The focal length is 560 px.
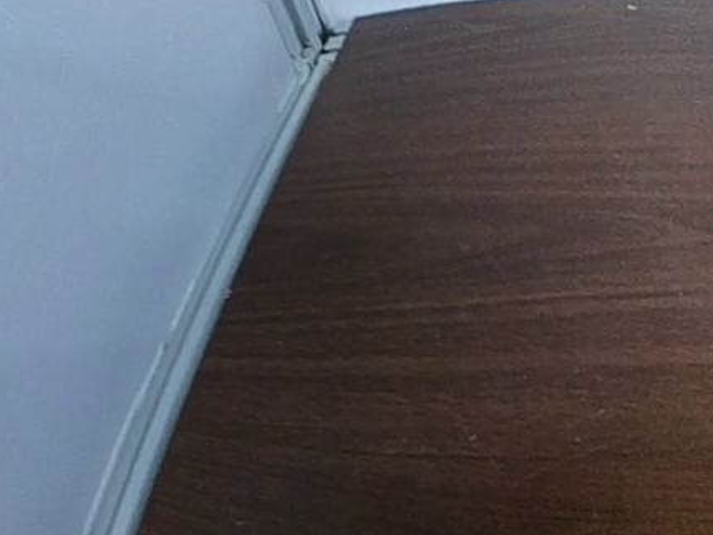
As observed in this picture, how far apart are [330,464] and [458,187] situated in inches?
5.17

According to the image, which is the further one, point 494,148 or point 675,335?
point 494,148

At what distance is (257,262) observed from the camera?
24.8cm

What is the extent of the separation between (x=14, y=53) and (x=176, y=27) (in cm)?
12.0

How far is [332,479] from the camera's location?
0.169m

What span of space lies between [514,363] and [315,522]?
0.082 metres

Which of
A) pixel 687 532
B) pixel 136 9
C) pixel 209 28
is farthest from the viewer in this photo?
pixel 209 28

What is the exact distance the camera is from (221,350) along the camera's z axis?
22.0cm

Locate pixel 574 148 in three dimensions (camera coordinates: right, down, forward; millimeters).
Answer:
(98, -55, 237)

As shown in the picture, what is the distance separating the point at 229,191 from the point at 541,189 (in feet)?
0.608

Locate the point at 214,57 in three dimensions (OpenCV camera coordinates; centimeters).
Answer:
(-8.7, -13.1, 32.4)

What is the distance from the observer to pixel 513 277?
0.200 meters

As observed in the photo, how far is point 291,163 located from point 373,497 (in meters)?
0.187

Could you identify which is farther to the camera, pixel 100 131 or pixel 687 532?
pixel 100 131

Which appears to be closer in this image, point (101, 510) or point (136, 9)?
point (101, 510)

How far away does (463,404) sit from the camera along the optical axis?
0.568 feet

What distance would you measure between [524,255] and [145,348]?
0.177m

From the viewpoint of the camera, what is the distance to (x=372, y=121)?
0.296 meters

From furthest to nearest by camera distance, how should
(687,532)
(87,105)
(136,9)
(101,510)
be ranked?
(136,9) → (87,105) → (101,510) → (687,532)

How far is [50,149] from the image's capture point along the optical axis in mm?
211

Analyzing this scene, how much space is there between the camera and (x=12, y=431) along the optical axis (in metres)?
0.179

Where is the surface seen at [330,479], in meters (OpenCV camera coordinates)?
(-0.008, 0.067, 0.169)

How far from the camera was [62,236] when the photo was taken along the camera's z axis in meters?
0.215
